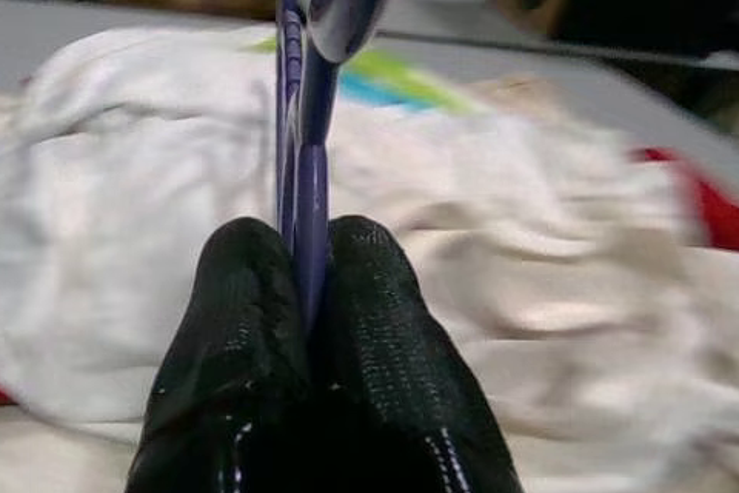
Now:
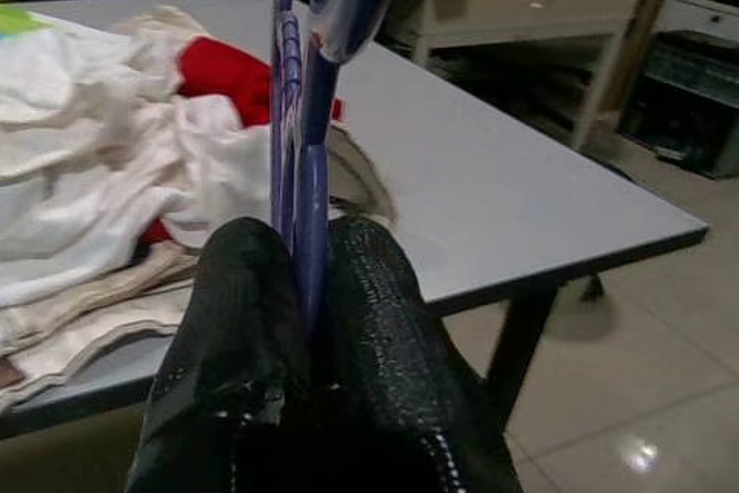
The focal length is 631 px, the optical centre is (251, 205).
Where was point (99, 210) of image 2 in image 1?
[637, 401]
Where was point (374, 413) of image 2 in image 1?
on the gripper
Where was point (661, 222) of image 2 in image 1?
out of view
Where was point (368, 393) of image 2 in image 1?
on the gripper
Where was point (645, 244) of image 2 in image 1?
out of view
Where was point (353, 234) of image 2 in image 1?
on the gripper
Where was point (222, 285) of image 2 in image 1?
on the gripper
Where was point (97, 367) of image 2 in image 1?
out of view
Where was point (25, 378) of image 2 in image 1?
out of view
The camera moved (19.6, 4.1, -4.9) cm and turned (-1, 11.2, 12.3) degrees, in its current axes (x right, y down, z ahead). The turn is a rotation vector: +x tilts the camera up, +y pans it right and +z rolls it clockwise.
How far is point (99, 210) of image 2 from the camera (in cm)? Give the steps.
Same point in image 1: (637, 401)
Lens distortion: small
Without the rotation = (637, 401) rotated by (1, -11.2, -12.3) degrees = (511, 305)
Disparity in x = 511 − 99 = 412 px
Pixels from centre = 511 − 251 = 260 px
Depth = (focal length × move right − pixels from centre × move ahead) / disparity = (631 × 19.6 − 260 × (-4.9)) / 412 = (12367.6 − (-1274)) / 412 = 13641.6 / 412 = 33.1 cm
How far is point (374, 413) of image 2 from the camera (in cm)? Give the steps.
Same point in image 1: it moves with the camera, so can't triangulate
Depth by eye ≈ 6.0 cm
